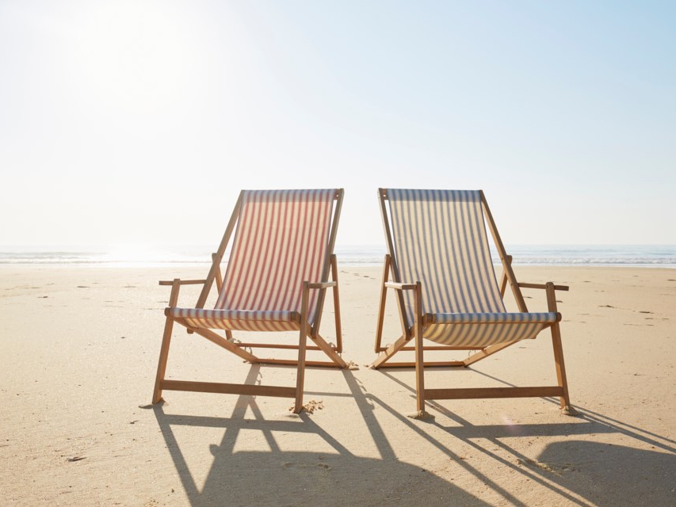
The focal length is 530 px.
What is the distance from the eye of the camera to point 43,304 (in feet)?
21.4

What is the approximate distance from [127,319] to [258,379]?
2567 mm

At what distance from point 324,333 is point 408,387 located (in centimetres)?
194

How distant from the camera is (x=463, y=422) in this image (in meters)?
2.74

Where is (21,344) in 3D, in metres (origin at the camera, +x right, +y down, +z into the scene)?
(-2.54, 0.73, 4.23)

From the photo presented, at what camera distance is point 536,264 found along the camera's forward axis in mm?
21445

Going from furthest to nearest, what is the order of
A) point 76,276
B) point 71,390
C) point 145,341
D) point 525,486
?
point 76,276 → point 145,341 → point 71,390 → point 525,486

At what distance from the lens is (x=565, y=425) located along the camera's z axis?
2685 mm

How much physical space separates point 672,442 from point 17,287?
9163 millimetres

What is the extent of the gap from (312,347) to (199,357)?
3.37ft

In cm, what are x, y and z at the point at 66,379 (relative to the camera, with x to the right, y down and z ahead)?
(-169, 78, 328)

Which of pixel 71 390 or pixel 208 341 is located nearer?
pixel 71 390

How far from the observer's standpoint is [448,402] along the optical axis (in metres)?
3.15

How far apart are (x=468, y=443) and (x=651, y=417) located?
1083mm

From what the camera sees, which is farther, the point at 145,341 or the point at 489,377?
the point at 145,341

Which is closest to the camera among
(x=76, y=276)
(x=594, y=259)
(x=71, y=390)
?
(x=71, y=390)

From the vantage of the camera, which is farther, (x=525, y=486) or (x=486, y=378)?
(x=486, y=378)

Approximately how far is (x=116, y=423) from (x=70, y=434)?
0.22 meters

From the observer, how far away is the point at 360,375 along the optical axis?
3.67 meters

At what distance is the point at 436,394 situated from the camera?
277cm

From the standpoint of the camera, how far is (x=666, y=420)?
2703mm

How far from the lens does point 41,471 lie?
2.00 meters

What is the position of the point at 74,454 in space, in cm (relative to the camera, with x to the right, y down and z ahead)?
(-109, 83, 218)
